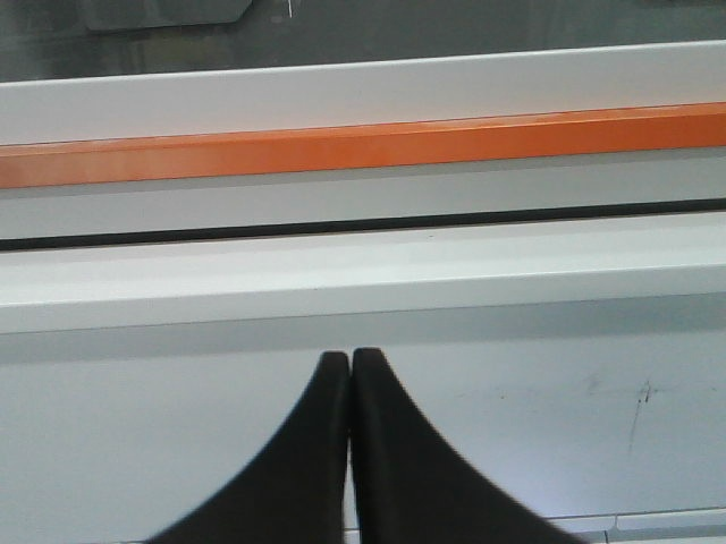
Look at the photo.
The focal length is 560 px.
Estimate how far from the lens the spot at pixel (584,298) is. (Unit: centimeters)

33.2 cm

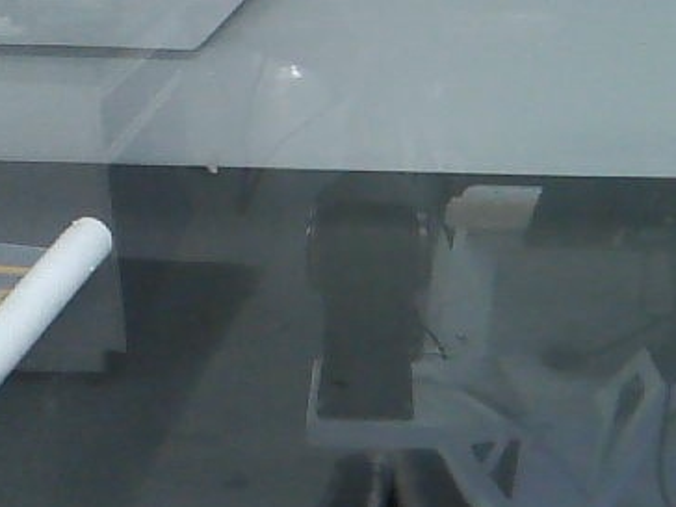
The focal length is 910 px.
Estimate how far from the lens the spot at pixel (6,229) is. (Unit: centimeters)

84.5 cm

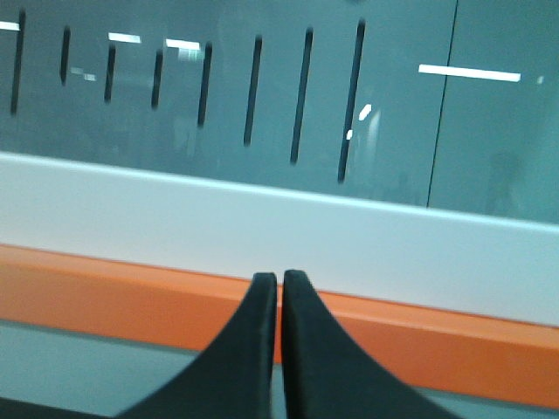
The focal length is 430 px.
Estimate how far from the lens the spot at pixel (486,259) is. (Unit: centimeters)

19.8 cm

